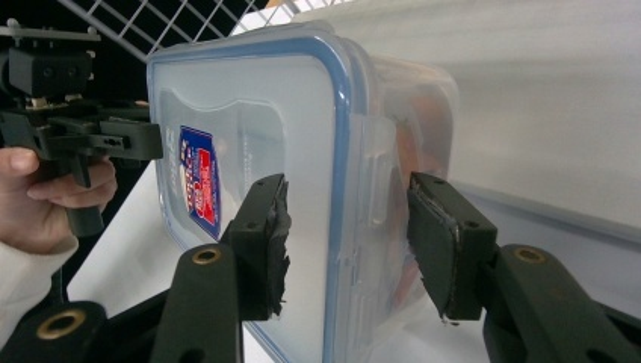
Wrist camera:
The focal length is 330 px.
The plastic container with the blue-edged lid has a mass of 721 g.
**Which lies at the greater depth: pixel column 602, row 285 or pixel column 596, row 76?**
pixel column 596, row 76

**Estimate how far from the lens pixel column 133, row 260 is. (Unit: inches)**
15 inches

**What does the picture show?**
A gripper's dark jaws are positioned around a clear plastic container with a blue-edged lid, while a hand holds a black device at the left.

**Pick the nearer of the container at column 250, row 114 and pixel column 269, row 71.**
pixel column 269, row 71

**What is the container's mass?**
721 g

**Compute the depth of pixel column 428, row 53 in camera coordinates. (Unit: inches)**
9 inches

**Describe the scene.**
A clear plastic food container with a pale, blue-edged lid is tipped on its side on a white surface, between the dark jaws of a gripper. At the left, a hand in a white sleeve holds another black device. A white wire grid and a dark background are visible at the top.

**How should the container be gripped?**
Hold it firmly but gently across its lid and body, without squeezing hard enough to bend the plastic.

